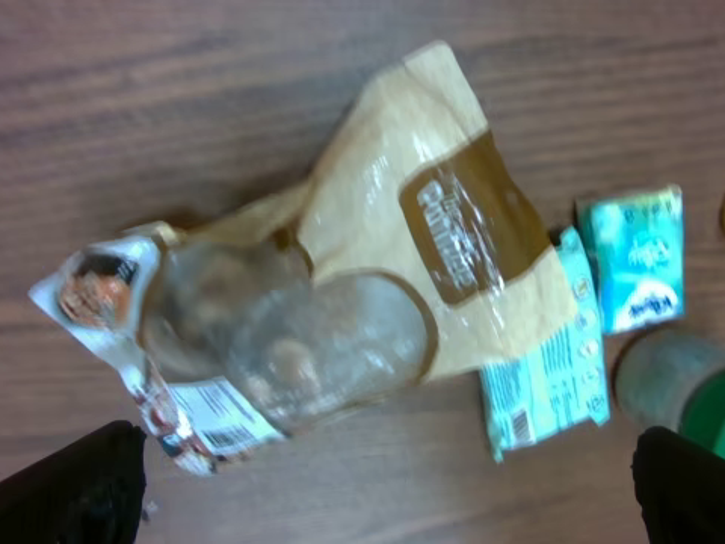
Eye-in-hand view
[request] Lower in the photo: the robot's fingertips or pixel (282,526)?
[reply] Pixel (282,526).
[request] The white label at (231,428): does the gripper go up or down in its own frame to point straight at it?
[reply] Down.
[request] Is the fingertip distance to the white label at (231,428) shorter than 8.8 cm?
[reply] No.
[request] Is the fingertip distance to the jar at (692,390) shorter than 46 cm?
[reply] Yes.
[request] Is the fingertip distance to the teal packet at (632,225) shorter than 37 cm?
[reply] Yes.
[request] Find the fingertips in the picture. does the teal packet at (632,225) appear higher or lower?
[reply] Higher.
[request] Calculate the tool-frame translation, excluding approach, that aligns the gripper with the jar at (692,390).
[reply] Right by 15.1 cm, down by 9.1 cm.
